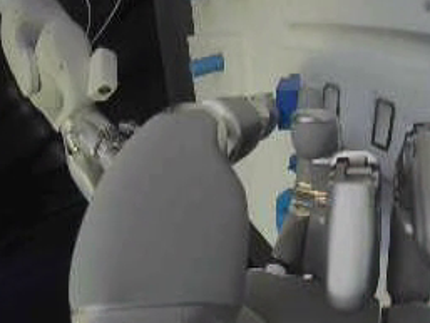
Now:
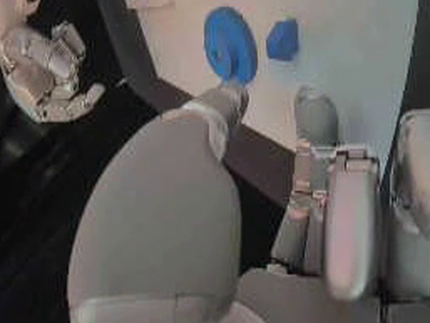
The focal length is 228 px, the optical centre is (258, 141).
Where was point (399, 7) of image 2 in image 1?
out of view
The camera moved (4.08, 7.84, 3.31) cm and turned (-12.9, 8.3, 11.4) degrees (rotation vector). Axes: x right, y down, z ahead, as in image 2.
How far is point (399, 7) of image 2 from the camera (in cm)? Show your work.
Same point in image 1: out of view, so can't triangulate
Estimated depth: about 9.4 cm
